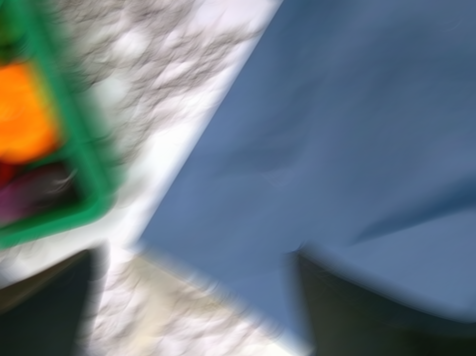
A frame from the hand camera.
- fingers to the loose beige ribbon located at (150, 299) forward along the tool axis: 0.064 meters
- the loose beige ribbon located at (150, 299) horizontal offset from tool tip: 0.050 meters left
